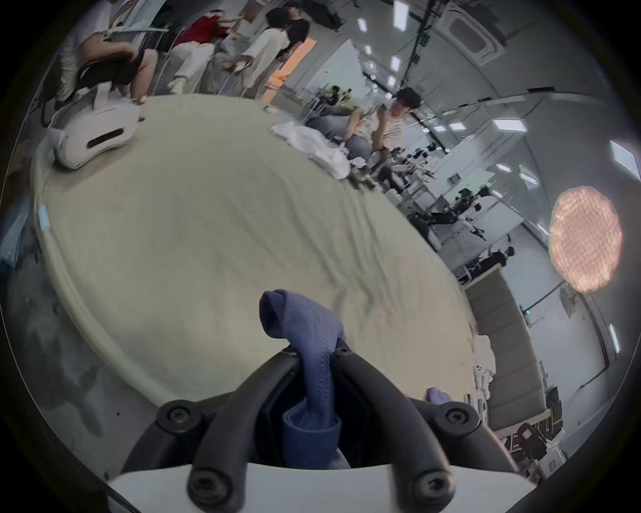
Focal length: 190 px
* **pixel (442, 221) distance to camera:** 252.4 centimetres
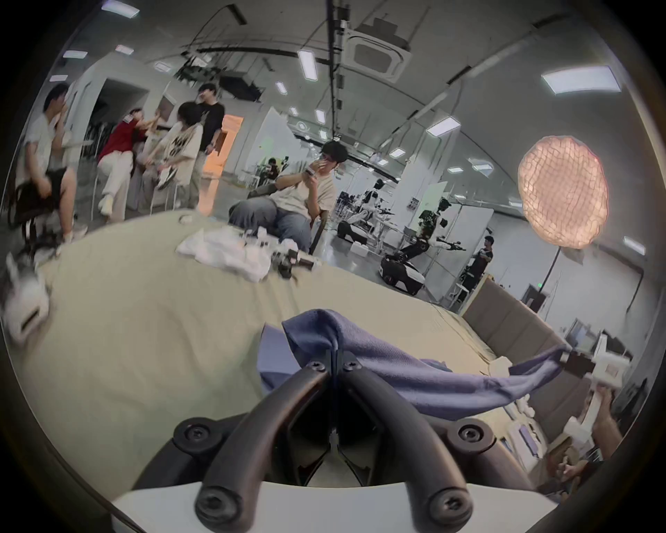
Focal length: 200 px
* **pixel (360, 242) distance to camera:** 406.5 centimetres
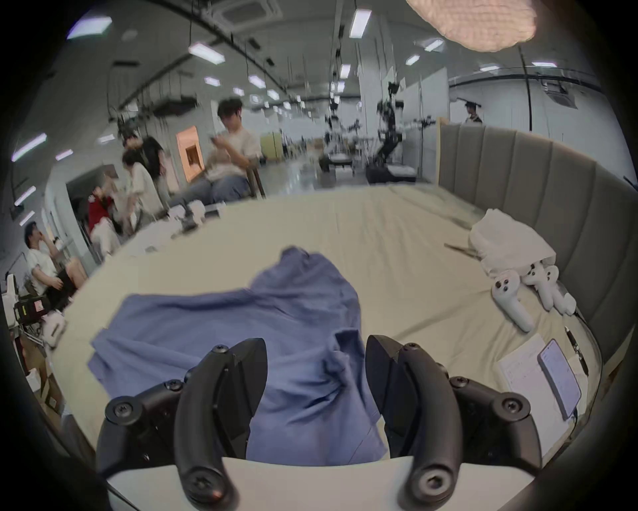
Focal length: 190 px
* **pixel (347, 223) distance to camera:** 58.3 centimetres
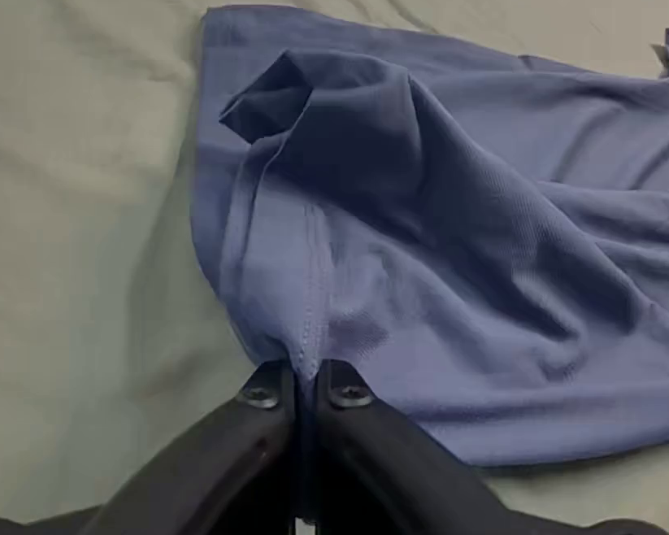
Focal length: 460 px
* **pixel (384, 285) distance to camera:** 17.4 centimetres
